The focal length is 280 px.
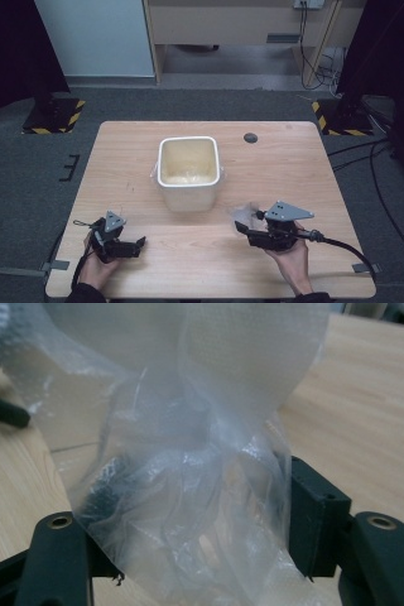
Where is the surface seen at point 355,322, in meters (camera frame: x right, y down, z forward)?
(0.241, -0.208, 0.451)

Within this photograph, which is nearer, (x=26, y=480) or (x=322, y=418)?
(x=26, y=480)

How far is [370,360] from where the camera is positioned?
1.216 feet

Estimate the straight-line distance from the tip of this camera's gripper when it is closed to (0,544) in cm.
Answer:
20.0

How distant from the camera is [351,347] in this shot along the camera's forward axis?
15.60 inches

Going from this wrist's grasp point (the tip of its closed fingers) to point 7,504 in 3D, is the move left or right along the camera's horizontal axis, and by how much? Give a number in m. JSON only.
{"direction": "left", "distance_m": 0.178}

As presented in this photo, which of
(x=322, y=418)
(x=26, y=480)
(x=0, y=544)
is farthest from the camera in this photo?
(x=322, y=418)

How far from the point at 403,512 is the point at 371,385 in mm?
173

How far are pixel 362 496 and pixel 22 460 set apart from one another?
1.055 ft

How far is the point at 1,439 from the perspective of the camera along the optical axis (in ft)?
0.973

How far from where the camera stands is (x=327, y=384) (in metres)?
0.339

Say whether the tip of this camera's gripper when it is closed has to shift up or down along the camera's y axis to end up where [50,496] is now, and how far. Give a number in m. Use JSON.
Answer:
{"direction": "down", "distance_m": 0.032}

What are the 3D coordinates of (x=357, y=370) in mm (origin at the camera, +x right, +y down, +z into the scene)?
(193, -104, 355)

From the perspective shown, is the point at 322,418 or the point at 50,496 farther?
the point at 322,418

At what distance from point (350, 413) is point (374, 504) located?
114 millimetres

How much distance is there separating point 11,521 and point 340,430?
1.036 feet

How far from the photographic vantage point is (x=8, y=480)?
255mm

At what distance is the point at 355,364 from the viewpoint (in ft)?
1.203

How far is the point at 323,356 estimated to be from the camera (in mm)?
386

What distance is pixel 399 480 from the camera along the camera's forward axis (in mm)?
238

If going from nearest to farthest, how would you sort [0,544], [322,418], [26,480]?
[0,544]
[26,480]
[322,418]

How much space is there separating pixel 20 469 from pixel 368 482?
32.3 cm

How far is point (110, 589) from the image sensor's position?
0.596 ft

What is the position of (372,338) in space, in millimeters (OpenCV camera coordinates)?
(244, -165, 411)

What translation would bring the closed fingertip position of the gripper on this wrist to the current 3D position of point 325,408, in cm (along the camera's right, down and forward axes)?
(13.2, -5.6, 19.4)

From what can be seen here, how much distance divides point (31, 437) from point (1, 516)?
0.105 meters

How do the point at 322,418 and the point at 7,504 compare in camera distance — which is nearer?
the point at 7,504
